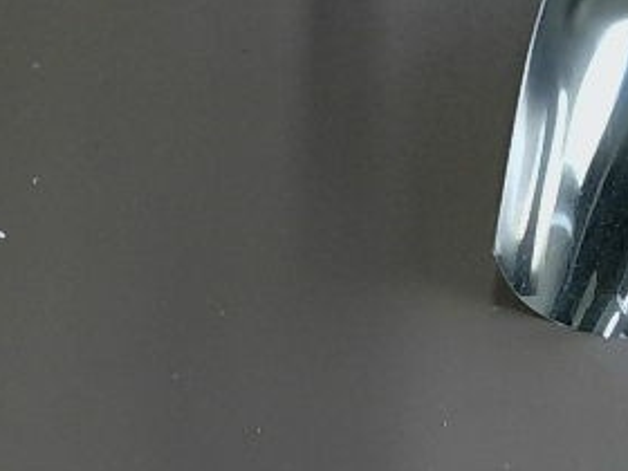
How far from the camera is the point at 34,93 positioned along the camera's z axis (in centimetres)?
40.7

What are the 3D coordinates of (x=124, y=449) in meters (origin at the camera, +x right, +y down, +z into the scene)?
(-0.068, 0.078, 0.385)

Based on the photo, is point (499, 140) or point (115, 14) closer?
point (499, 140)

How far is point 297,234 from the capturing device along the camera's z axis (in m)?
0.384

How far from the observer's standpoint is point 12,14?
41.2 centimetres

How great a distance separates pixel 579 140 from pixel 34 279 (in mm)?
205

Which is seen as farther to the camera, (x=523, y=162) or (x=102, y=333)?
(x=102, y=333)

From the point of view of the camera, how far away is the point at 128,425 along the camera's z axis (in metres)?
0.386

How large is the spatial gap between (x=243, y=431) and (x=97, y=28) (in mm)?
159

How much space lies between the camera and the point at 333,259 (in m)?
0.380

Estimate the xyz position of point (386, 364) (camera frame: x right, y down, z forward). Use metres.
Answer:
(0.026, 0.047, 0.372)

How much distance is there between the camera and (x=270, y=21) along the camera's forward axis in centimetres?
39.5

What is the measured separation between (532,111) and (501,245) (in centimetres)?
4.7

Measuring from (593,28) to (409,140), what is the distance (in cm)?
7.8

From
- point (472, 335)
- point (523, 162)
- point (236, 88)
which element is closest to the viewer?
point (523, 162)

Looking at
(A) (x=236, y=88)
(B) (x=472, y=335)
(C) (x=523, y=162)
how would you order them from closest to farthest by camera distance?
1. (C) (x=523, y=162)
2. (B) (x=472, y=335)
3. (A) (x=236, y=88)

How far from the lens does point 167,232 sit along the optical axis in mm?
392

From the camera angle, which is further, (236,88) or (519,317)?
(236,88)

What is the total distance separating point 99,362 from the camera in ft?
1.281

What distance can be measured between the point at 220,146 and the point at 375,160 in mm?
57

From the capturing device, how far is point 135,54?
402 millimetres

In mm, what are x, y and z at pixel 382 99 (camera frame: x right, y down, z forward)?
(25, -50, 384)

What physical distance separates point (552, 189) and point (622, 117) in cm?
3.3
